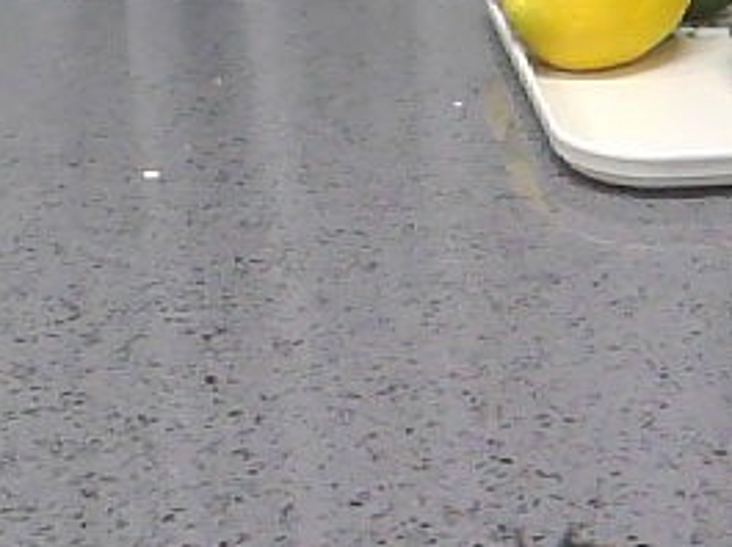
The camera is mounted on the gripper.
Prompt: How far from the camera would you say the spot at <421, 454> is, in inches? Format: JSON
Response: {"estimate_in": 11}

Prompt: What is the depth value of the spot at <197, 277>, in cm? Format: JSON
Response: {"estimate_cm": 37}

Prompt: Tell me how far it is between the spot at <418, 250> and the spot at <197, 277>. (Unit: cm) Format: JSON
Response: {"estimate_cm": 6}

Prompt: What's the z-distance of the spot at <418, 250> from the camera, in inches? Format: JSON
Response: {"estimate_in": 15}

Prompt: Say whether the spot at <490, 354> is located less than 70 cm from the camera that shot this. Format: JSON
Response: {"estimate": true}

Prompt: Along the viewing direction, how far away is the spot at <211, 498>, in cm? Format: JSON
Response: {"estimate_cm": 27}

